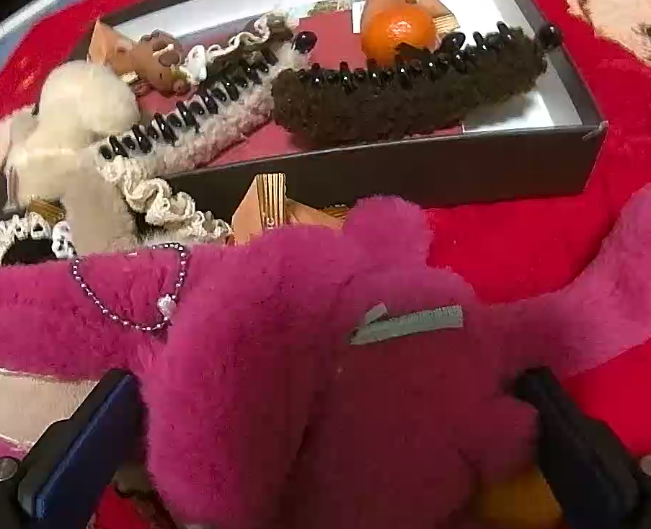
The estimated distance from the small orange located at [398, 34] to the magenta plush toy located at [317, 370] is 6.7 in.
The distance from the point at [161, 192] to the point at [280, 351] is 3.2 in.
For the black box located at [403, 166] versus the point at [429, 507], the deeper object is the black box located at [403, 166].
The black box located at [403, 166] lies at a distance from the point at [429, 507] of about 4.5 in.
The range from the camera to the small orange located at [398, 34] is 7.5 in.
The segment joining the point at [52, 249] and the point at [350, 393] has a length of 5.4 in.
Looking at the point at [350, 393] and the point at [52, 249], the one further back is the point at [52, 249].
Weighing the point at [548, 215] against the point at [280, 351] for camera distance, the nearer is the point at [280, 351].
